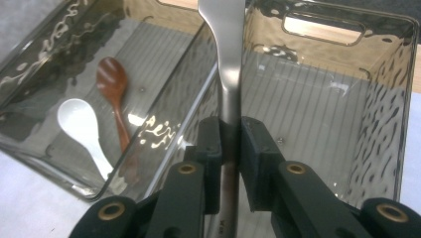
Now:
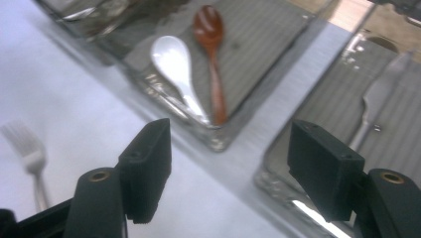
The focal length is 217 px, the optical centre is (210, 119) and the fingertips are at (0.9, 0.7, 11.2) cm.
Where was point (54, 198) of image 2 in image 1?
out of view
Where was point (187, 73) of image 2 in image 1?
[96, 132]
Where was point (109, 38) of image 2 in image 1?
[17, 114]
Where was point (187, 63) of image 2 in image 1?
[96, 122]
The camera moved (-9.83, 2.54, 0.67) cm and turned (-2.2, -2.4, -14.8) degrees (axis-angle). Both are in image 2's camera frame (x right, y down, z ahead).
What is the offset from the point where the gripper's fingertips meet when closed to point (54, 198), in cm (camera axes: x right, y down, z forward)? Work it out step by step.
In image 1: out of view, so can't triangulate
Estimated depth ≈ 22.4 cm
Right of the camera ≈ -16.3 cm
Down from the camera ≈ 8.3 cm
Offset = (right, down, depth) - fingertips = (-16.3, 8.3, 22.4) - (0.9, 0.7, 11.2) = (-17.2, 7.6, 11.2) cm
Between the fingers? no
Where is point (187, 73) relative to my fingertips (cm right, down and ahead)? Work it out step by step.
In image 1: (96, 132)
Lens distortion: small
Without the rotation = (96, 132) rotated by (2.2, 2.4, 14.8) degrees = (109, 96)
Parallax in x = 109 - 187 = -78 px
Pixels from centre = 109 - 210 = -101 px
Depth = (focal length × move right - pixels from centre × move ahead) / parallax = (217 × (-9.83) - (-101) × 0.67) / (-78) = (-2133.11 - (-67.67)) / (-78) = -2065.44 / (-78) = 26.5 cm
Right of the camera = (x - centre x) × depth / focal length = (187 - 210) × 26.5 / 217 = -2.8 cm
Down from the camera = (y - centre y) × depth / focal length = (73 - 119) × 26.5 / 217 = -5.6 cm
Offset = (right, down, depth) - fingertips = (-2.8, -5.6, 26.5) - (0.9, 0.7, 11.2) = (-3.7, -6.3, 15.3) cm
Between the fingers? no
